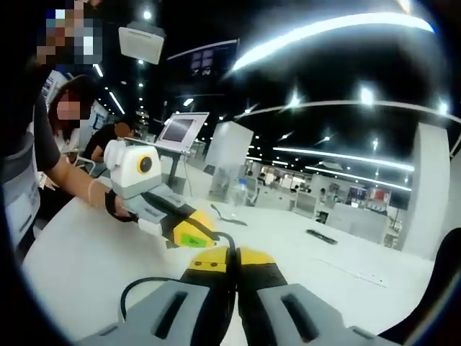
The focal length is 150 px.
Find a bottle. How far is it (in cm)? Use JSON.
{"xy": [238, 194], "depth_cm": 56.2}
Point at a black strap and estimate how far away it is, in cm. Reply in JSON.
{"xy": [111, 194], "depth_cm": 17.6}
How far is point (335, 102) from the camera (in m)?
2.176
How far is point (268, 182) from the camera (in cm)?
520.5
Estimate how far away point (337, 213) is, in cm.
87.9
